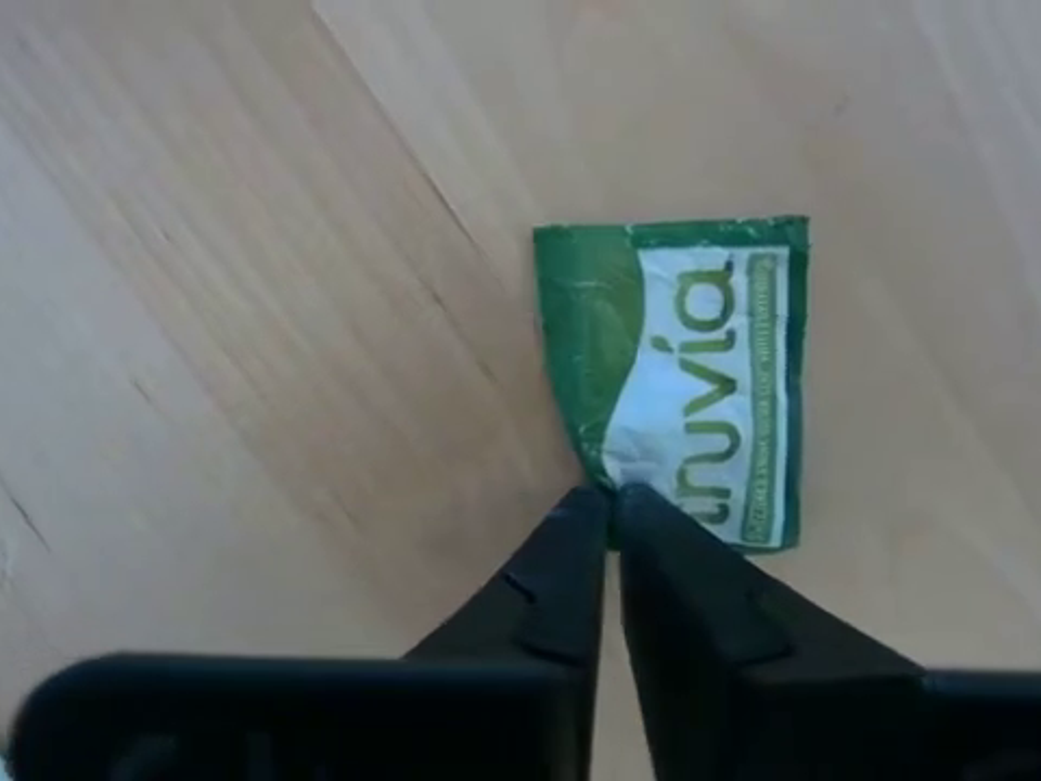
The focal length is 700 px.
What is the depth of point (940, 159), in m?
0.10
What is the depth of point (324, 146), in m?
0.09
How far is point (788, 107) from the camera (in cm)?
9.5
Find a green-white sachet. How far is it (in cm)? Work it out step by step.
Pixel: (673, 296)
Opposite edges: (555, 392), (798, 383)
Span in the image = √((798 − 555)² + (392 − 383)²) = 243 px
Physical span ≈ 3.4 cm
Depth = focal length × physical span / span in the image = 700 × 3.4 / 243 = 9.8 cm
